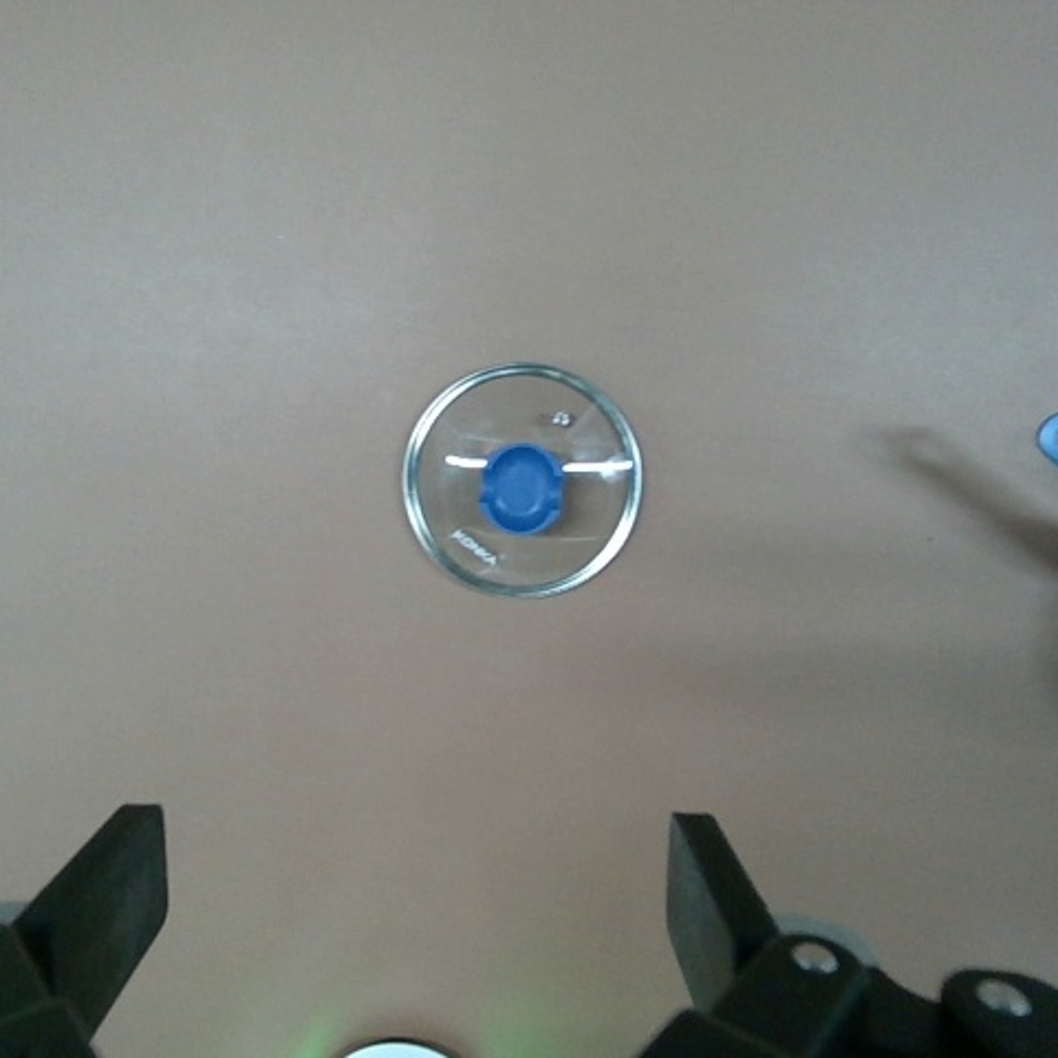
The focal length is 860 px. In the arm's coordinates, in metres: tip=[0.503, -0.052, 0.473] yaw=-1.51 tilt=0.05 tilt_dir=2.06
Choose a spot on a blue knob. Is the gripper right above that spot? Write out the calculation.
Blue knob: pixel (521, 479)
Spot straight below the gripper: (486, 552)
Error right in the image ≈ 0.026 m
Error up in the image ≈ 0.056 m
Image right, in the arm's axes = (cos(yaw), sin(yaw)) = (cos(-1.51), sin(-1.51)) = (0.061, -0.998)
Image up, in the arm's axes = (-sin(yaw), cos(yaw)) = (0.998, 0.061)
Move = error right × image right + error up × image up = 0.026 × (0.061, -0.998) + 0.056 × (0.998, 0.061) = (0.057, -0.023) m
Goal = tip + move = (0.503, -0.052) + (0.057, -0.023) = (0.560, -0.075) m
Distance to move = √(0.057² + (-0.023)²) = 0.061 m
Lined up (within 0.02 m)? 0.061 ≥ 0.02, so no
